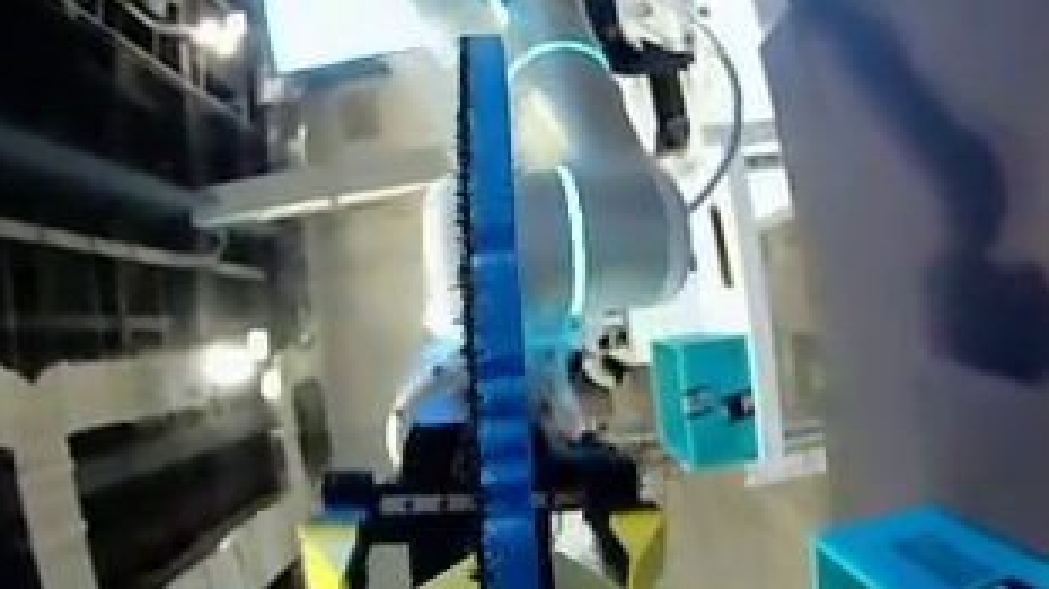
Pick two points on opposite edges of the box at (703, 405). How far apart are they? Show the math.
True span ≈ 29.2 cm
Edges: (697, 336), (710, 467)
Apparent span = √((710 − 697)² + (467 − 336)²) = 132 px
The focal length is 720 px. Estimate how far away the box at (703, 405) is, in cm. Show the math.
Depth = focal length × true span / apparent span = 720 × 29.2 / 132 = 159.3 cm
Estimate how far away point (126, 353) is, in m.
6.053
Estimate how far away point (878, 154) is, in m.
0.703
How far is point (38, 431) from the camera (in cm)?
488.4
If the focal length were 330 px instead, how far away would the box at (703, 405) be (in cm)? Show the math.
Depth = focal length × true span / apparent span = 330 × 29.2 / 132 = 73.0 cm
